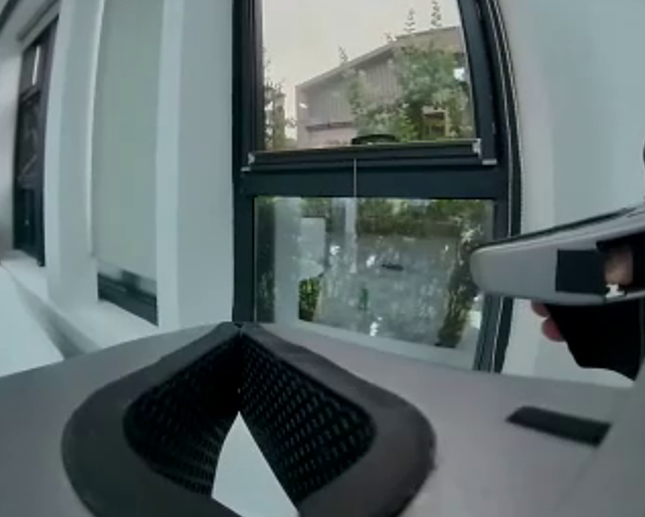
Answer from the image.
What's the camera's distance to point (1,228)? It's 185.9 centimetres away.
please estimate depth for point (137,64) Point (137,64) sits about 91.4 centimetres away.
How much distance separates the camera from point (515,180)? The camera is 65.3 centimetres from point (515,180).
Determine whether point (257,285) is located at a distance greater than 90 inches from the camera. No
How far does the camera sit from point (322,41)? Roughly 80.4 centimetres.
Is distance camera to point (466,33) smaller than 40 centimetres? No
